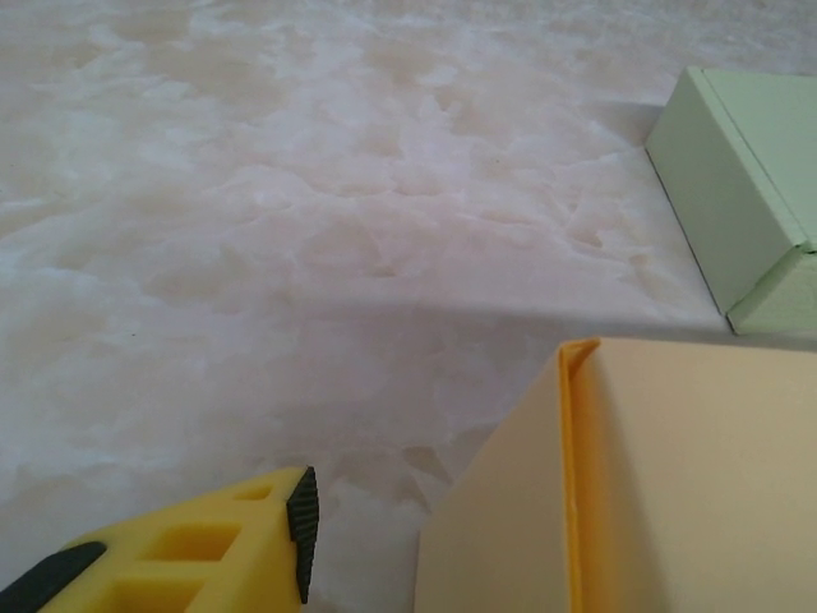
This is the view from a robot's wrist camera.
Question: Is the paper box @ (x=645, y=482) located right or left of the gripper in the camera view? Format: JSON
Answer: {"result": "right"}

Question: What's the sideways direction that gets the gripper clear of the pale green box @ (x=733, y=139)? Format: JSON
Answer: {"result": "left"}

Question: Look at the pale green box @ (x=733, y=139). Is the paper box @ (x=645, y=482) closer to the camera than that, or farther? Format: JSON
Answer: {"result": "closer"}

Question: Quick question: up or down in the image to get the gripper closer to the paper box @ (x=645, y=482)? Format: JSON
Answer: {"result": "up"}

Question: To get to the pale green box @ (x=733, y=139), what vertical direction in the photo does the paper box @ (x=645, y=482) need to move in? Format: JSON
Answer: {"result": "up"}

